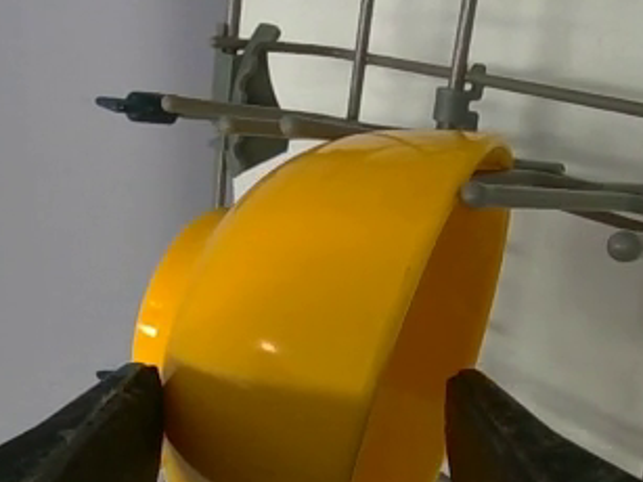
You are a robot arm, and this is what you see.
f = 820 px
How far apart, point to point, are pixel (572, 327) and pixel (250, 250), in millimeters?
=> Approximately 160 mm
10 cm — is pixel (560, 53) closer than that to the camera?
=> No
